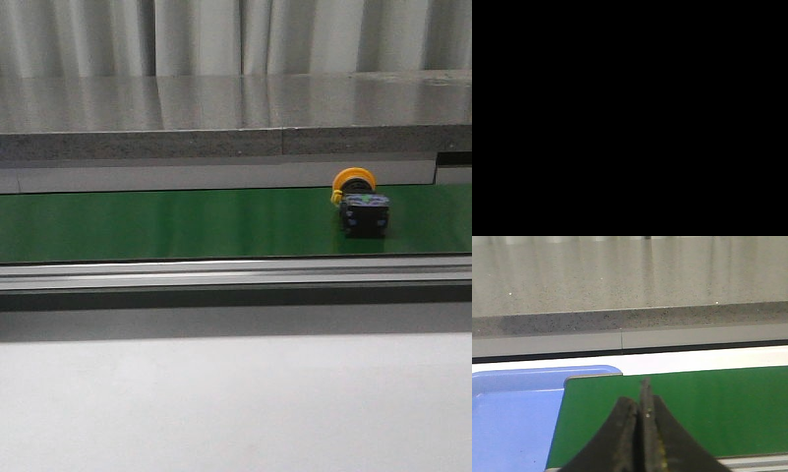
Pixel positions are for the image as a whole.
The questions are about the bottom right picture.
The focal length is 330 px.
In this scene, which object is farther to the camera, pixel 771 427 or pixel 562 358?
pixel 562 358

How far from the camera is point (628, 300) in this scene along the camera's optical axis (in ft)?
1.961

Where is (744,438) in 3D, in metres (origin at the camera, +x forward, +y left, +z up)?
(0.332, -0.115, -0.085)

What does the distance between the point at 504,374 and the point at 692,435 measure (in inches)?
12.10

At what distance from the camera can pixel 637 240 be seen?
100.6 centimetres

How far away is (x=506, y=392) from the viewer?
20.18 inches

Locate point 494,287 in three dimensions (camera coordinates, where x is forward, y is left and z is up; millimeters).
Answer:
(676, 276, 136)

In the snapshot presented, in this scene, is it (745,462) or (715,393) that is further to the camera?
(715,393)

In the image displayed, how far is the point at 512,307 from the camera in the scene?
58.2 centimetres

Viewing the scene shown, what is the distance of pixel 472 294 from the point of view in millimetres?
646

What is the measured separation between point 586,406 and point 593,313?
8.84 inches

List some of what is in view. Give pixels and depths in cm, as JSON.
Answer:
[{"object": "belt", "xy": [744, 404], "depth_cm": 37.5}, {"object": "blue tray", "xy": [486, 437], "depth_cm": 43.6}]

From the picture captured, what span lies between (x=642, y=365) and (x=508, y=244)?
68.3 cm

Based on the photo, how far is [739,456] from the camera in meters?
0.315

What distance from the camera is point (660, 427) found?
9.0 centimetres

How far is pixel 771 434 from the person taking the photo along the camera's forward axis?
33.5cm

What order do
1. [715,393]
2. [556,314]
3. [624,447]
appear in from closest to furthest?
[624,447]
[715,393]
[556,314]

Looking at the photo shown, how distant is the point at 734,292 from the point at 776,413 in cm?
30.5
